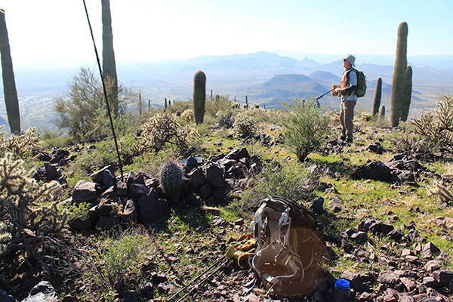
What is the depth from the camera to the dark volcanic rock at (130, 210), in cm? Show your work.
Edges: (129, 199), (129, 222)
Real size across the line of sight ≈ 36.6 cm
Size in the image = 222 - 199 = 23 px
Focal length ≈ 290 px
Depth = focal length · real size / size in the image = 290 · 36.6 / 23 = 461.5 cm
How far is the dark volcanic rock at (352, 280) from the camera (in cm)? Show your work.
Edges: (344, 270), (361, 287)
Real size across the line of sight ≈ 25.1 cm
Size in the image = √((361 - 344)² + (287 - 270)²) = 24 px
Depth = focal length · real size / size in the image = 290 · 25.1 / 24 = 303.3 cm
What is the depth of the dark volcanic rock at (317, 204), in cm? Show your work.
Edges: (318, 196), (318, 214)
Real size across the line of sight ≈ 27.0 cm
Size in the image = 214 - 196 = 18 px
Depth = focal length · real size / size in the image = 290 · 27.0 / 18 = 435.0 cm
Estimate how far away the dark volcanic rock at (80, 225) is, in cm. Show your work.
Edges: (68, 226), (91, 223)
Real size across the line of sight ≈ 34.8 cm
Size in the image = √((91 - 68)² + (226 - 223)²) = 23 px
Depth = focal length · real size / size in the image = 290 · 34.8 / 23 = 438.8 cm
